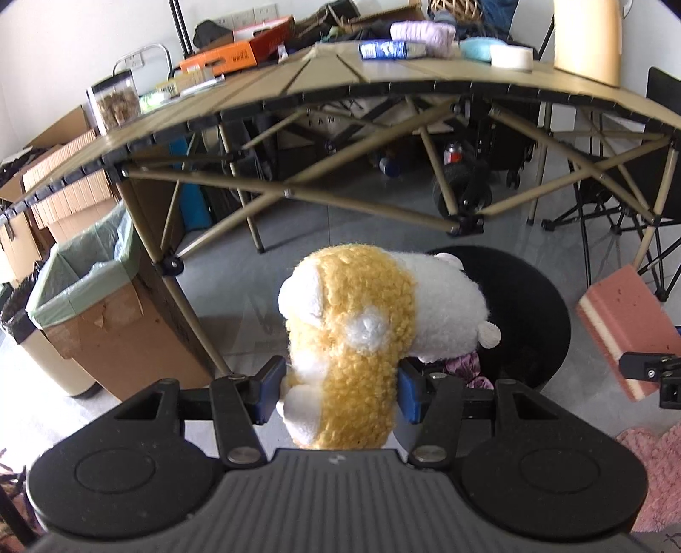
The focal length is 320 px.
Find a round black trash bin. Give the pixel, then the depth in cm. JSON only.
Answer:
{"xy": [532, 306], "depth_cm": 36.0}

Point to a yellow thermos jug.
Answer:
(590,38)

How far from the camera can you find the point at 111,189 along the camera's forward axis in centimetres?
67.8

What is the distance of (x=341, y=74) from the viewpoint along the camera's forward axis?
241 millimetres

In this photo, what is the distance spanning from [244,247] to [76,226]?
0.56m

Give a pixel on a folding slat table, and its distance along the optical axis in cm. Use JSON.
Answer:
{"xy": [383, 81], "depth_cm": 18.9}

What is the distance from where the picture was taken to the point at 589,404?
43.9cm

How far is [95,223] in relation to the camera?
50.0 cm

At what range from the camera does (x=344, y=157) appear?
314 millimetres

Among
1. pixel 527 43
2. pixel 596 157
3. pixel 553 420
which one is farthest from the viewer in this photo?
pixel 527 43

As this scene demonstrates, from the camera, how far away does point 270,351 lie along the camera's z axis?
65.1 cm

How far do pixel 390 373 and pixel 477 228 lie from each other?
302mm

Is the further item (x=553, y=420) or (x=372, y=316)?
(x=372, y=316)

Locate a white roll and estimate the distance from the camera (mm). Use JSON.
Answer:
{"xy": [510, 56], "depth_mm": 284}

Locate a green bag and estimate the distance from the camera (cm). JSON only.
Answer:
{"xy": [85, 280], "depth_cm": 34.7}

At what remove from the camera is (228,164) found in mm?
722

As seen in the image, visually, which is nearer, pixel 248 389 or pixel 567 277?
pixel 248 389

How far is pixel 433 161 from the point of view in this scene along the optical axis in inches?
16.44

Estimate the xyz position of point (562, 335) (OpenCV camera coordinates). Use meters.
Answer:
(0.246, 0.057, 0.283)

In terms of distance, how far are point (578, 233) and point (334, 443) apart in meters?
1.04

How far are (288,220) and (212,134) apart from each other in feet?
1.23

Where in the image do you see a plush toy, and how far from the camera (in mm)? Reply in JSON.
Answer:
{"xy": [361, 340], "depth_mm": 121}

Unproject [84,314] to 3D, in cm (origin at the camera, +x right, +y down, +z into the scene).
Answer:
(-38.1, 4.5, 36.2)
